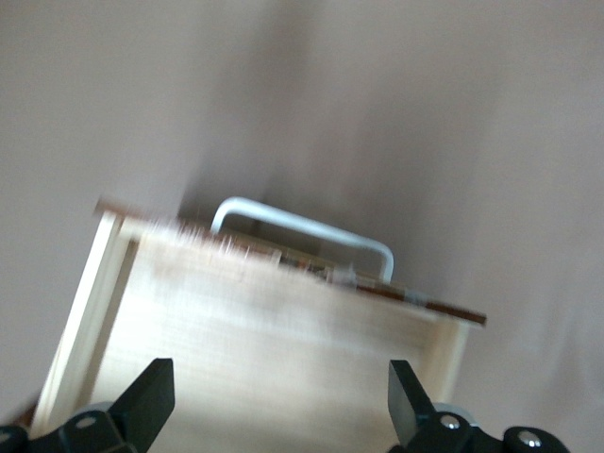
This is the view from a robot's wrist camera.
What's the vertical misalignment between the gripper heading and the handle, seen in the wrist cam in millimetres? Reply in plain English.

Approximately 68 mm up.

how far ahead of the gripper tips is the handle along its axis
Answer in millimetres. Reply in plain English.

The handle is 271 mm ahead.

